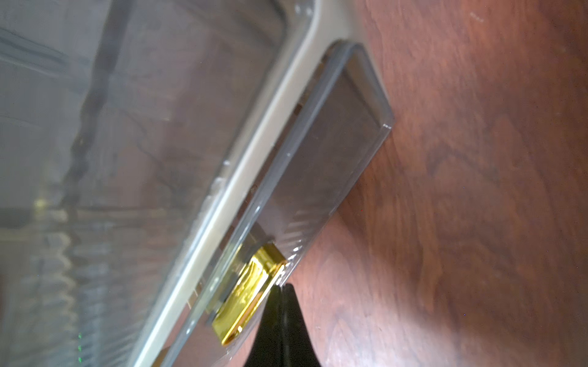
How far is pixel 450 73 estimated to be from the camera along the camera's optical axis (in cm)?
10.5

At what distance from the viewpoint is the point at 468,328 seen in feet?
0.303

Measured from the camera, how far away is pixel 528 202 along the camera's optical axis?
0.086 meters

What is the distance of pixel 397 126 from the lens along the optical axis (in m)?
0.116

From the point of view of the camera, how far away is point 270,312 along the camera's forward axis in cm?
7.6

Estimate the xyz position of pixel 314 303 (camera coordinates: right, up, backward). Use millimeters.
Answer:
(19, -74, -133)

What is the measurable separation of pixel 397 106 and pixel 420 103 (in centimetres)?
1.1

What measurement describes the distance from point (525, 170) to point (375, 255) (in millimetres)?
73

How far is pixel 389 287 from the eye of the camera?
0.110 m

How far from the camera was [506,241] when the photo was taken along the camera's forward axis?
0.088 meters

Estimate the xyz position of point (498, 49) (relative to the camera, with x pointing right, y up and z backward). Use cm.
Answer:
(9.9, 5.7, -9.6)

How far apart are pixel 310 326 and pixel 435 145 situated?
124 mm

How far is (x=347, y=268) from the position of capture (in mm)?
123

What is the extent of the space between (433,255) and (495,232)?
0.084ft

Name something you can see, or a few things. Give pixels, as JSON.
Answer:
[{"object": "drawer", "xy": [334, 153]}, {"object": "gold handle", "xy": [251, 286]}]

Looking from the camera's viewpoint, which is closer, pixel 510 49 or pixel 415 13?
pixel 510 49

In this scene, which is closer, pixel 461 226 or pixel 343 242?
pixel 461 226

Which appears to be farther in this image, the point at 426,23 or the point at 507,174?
the point at 426,23
